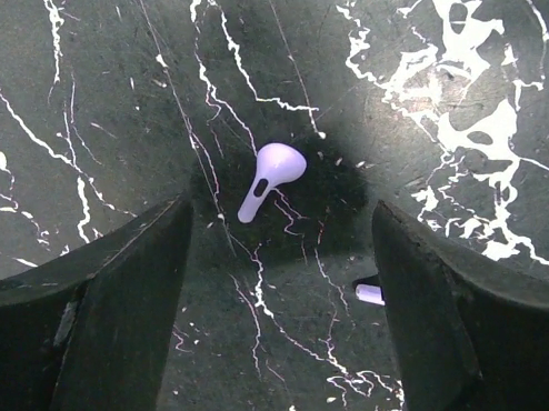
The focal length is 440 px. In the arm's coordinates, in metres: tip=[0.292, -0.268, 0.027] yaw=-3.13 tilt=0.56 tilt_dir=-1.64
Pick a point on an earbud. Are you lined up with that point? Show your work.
Earbud: pixel (279, 162)
Where the gripper would land: (279, 193)
Error right in the picture ~ -0.001 m
Error up in the picture ~ 0.016 m
Picture right, in the arm's axes = (cos(yaw), sin(yaw)) = (cos(-3.13), sin(-3.13)) = (-1.000, -0.012)
Picture up, in the arm's axes = (-sin(yaw), cos(yaw)) = (0.012, -1.000)
Move = error right * picture right + error up * picture up = -0.001 * (-1.000, -0.012) + 0.016 * (0.012, -1.000) = (0.001, -0.016) m
Target = tip + move = (0.292, -0.268) + (0.001, -0.016) = (0.293, -0.284) m
Length of the move = sqrt(0.001**2 + (-0.016)**2) = 0.016 m
Lined up (within 0.02 m)? 0.016 < 0.02, so yes
